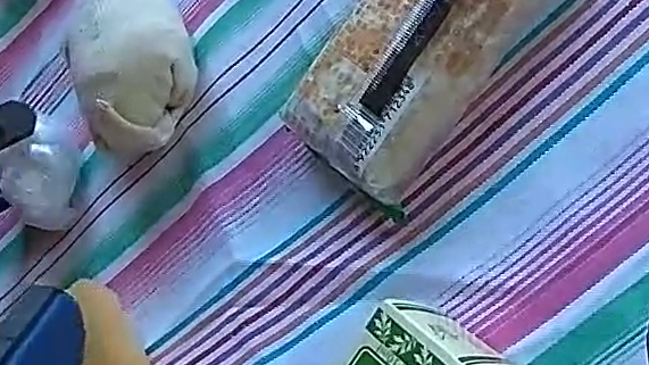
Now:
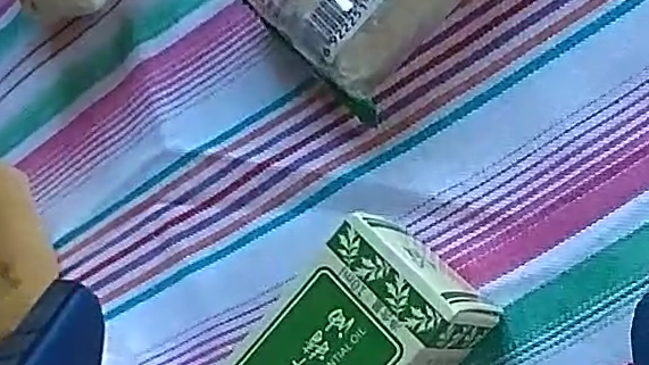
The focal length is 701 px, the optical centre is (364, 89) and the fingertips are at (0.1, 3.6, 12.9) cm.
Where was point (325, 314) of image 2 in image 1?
out of view
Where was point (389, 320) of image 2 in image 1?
out of view
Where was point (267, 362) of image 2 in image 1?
out of view
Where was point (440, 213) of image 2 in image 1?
[465, 292]
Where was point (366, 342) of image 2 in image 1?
out of view
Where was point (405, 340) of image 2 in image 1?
out of view
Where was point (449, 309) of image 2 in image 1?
out of view
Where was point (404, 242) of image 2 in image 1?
[430, 320]
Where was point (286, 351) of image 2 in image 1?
out of view
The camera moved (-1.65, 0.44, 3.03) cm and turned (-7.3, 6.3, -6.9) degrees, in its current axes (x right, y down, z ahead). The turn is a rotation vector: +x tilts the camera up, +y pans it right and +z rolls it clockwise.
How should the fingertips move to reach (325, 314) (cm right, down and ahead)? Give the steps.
In image 1: out of view, so can't triangulate
Estimated depth ≈ 13.4 cm
Right of the camera ≈ -0.8 cm
Down from the camera ≈ 4.5 cm
Offset = (right, down, depth) − fingertips = (-0.8, 4.5, 13.4) − (0.1, 3.6, 12.9) = (-0.9, 0.9, 0.5) cm
Between the fingers? yes
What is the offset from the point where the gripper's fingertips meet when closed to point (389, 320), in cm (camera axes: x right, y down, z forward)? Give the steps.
In image 1: out of view, so can't triangulate
Estimated depth ≈ 12.7 cm
Right of the camera = (x − centre x) × depth ÷ focal length = (389 − 364) × 12.7 ÷ 701 = 0.5 cm
Down from the camera = (y − centre y) × depth ÷ focal length = (320 − 89) × 12.7 ÷ 701 = 4.2 cm
Offset = (right, down, depth) − fingertips = (0.5, 4.2, 12.7) − (0.1, 3.6, 12.9) = (0.4, 0.6, -0.2) cm
Between the fingers? yes
